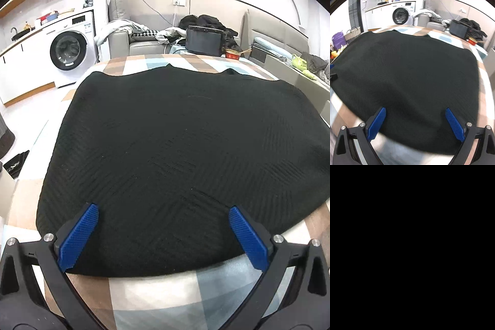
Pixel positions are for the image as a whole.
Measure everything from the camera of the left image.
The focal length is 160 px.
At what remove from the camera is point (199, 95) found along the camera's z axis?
0.224m

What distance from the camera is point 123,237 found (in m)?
0.098

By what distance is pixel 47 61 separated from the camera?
46.34 inches

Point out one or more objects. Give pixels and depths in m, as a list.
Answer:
- single black garment (180,157): 0.143 m

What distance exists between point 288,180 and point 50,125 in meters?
0.343

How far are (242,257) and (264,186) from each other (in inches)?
2.67

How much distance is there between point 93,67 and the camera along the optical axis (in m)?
0.403

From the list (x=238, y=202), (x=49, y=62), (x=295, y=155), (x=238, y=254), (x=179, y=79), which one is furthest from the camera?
(x=49, y=62)

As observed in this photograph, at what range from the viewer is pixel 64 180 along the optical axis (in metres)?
0.125

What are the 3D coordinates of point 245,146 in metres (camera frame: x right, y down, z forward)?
(0.089, -0.020, 0.156)

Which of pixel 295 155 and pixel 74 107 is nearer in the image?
pixel 295 155

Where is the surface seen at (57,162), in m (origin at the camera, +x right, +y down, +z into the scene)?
(-0.111, -0.002, 0.136)

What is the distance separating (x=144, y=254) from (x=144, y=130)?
12.4cm

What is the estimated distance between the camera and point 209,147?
0.502 ft

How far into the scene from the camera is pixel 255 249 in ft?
0.215

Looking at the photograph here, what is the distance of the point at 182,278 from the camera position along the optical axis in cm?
8.5

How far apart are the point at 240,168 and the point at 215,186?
36 mm

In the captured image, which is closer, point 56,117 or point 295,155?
point 295,155
